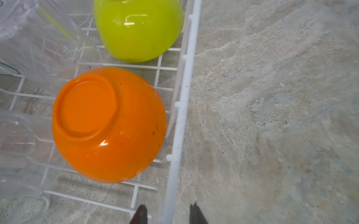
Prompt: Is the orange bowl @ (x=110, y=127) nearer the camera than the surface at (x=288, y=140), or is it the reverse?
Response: The orange bowl @ (x=110, y=127).

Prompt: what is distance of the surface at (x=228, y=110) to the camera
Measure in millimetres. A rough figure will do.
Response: 200 millimetres.

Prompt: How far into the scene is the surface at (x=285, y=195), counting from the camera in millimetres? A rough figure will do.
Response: 166 millimetres.

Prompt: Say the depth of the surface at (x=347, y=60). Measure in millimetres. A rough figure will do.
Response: 206 millimetres.

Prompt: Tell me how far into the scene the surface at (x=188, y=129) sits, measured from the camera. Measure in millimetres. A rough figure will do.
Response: 197 millimetres.

